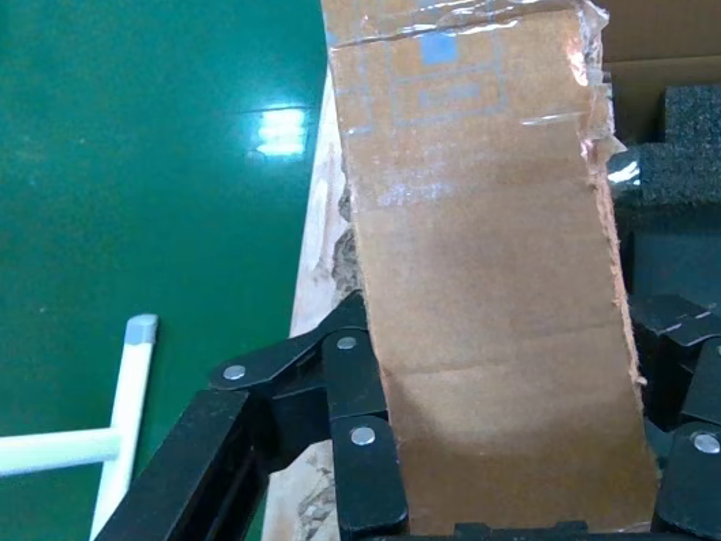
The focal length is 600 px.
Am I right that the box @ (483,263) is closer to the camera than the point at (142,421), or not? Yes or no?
yes
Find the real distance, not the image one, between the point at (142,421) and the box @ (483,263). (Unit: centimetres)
48.3 cm
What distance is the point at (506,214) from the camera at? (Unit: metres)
0.112 m
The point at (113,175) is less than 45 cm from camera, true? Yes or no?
no
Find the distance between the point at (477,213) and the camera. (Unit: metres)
0.113 m
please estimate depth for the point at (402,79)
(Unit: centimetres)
11.4 cm
